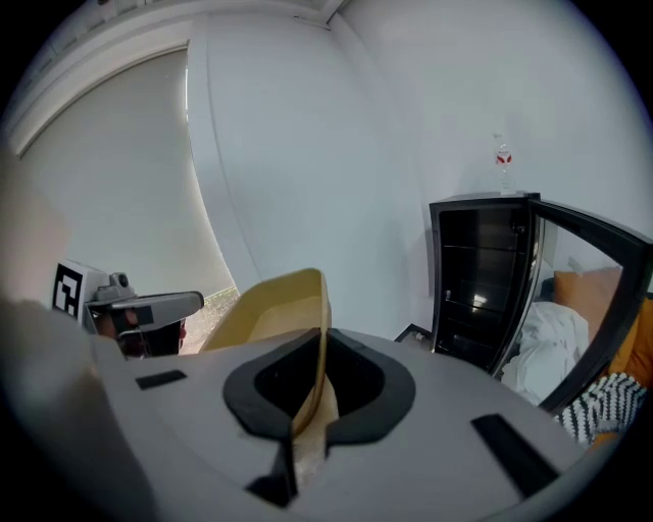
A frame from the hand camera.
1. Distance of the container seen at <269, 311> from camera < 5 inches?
no
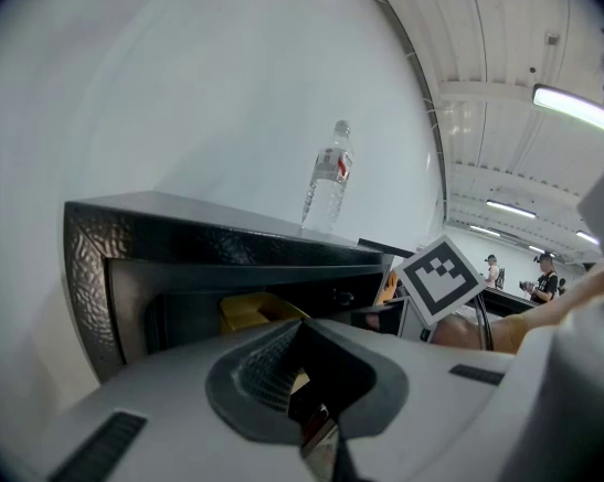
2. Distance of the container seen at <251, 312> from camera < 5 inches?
no
